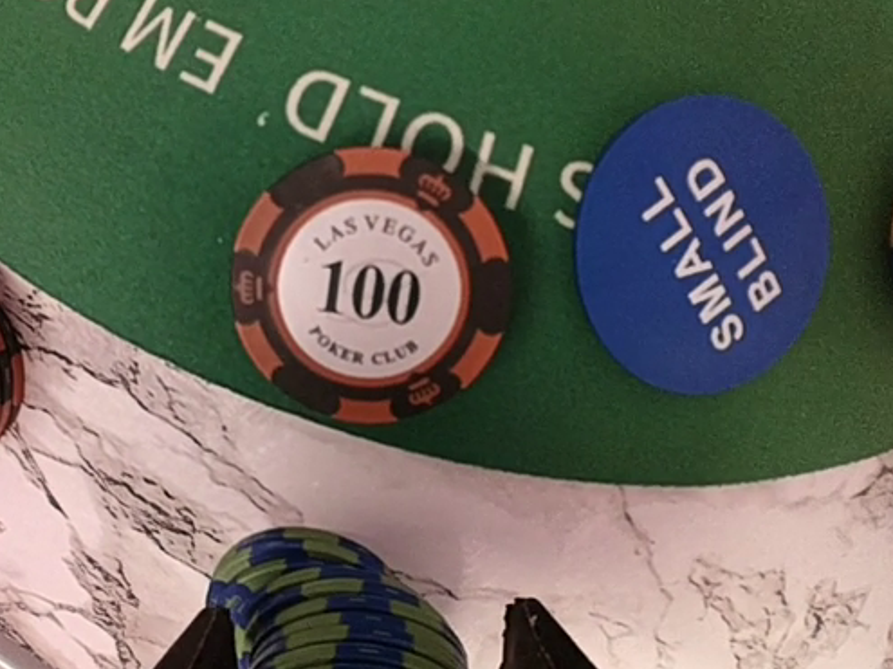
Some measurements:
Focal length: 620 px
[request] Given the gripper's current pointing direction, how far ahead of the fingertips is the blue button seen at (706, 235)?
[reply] approximately 2.3cm
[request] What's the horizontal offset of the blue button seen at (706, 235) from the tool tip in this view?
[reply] right 5.3cm
